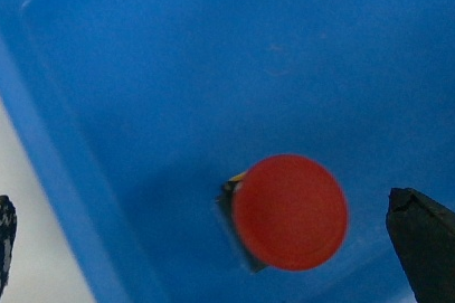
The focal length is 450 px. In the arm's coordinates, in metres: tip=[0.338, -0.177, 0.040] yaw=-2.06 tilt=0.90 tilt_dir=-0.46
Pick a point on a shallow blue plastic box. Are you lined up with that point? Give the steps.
Shallow blue plastic box: pixel (79, 153)
Going straight down, the gripper lands at: (199, 247)
Error right in the image: about -0.058 m
Error up in the image: about 0.046 m
Image right, in the arm's axes = (cos(yaw), sin(yaw)) = (cos(-2.06), sin(-2.06)) = (-0.470, -0.883)
Image up, in the arm's axes = (-sin(yaw), cos(yaw)) = (0.883, -0.470)
Move = error right * image right + error up * image up = -0.058 * (-0.470, -0.883) + 0.046 * (0.883, -0.470) = (0.068, 0.030) m
New position = tip + move = (0.338, -0.177) + (0.068, 0.030) = (0.406, -0.147) m
Distance to move = sqrt(0.068^2 + 0.030^2) = 0.074 m
Lined up (within 0.02 m)? 0.074 >= 0.02, so no
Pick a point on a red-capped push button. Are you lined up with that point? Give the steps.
Red-capped push button: pixel (290, 212)
Going straight down, the gripper lands at: (199, 247)
Error right in the image: about 0.028 m
Error up in the image: about 0.006 m
Image right, in the arm's axes = (cos(yaw), sin(yaw)) = (cos(-2.06), sin(-2.06)) = (-0.470, -0.883)
Image up, in the arm's axes = (-sin(yaw), cos(yaw)) = (0.883, -0.470)
Move = error right * image right + error up * image up = 0.028 * (-0.470, -0.883) + 0.006 * (0.883, -0.470) = (-0.008, -0.028) m
New position = tip + move = (0.338, -0.177) + (-0.008, -0.028) = (0.330, -0.205) m
Distance to move = sqrt((-0.008)^2 + (-0.028)^2) = 0.029 m
Lined up (within 0.02 m)? 0.029 >= 0.02, so no
